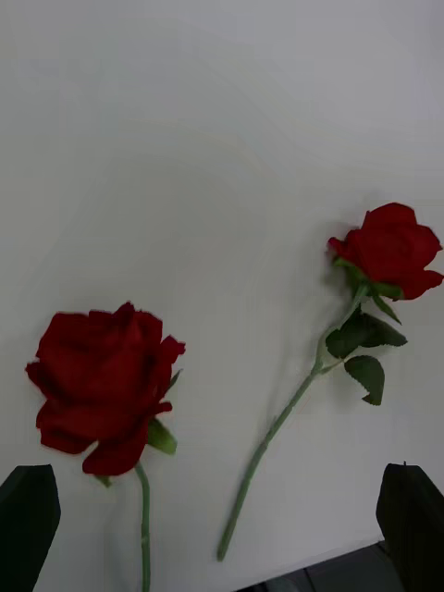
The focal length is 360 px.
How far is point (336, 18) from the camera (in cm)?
31.8
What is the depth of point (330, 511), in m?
0.335
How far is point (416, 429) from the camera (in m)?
0.392
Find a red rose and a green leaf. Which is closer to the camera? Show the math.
Red rose: pixel (108, 379), depth ≈ 16.9 cm
Green leaf: pixel (369, 373), depth ≈ 29.4 cm
Compare the depths: 16.9 < 29.4
Closer: red rose
